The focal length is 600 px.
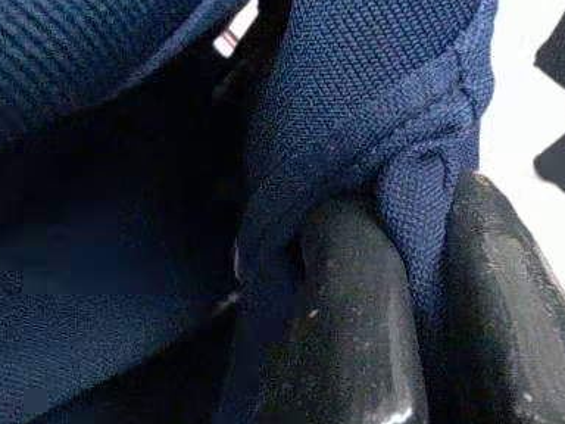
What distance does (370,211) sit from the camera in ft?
0.245

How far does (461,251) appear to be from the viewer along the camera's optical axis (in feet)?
0.221

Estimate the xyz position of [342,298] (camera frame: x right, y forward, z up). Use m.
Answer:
(0.006, 0.062, -0.009)

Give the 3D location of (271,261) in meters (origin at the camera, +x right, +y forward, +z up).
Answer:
(-0.001, 0.090, -0.007)

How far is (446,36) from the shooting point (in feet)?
0.269

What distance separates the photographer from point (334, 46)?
0.271 feet

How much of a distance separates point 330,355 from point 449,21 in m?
0.051

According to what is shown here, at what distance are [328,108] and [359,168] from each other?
10 mm

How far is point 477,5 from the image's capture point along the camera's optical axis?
8.4 cm

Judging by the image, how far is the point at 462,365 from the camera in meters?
0.061

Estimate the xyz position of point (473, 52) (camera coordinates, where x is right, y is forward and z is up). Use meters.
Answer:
(0.027, 0.084, 0.023)

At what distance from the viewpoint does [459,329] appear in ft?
0.206

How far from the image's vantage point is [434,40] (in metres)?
0.081

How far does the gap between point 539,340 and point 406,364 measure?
13mm

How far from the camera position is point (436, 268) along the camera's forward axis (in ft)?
0.226
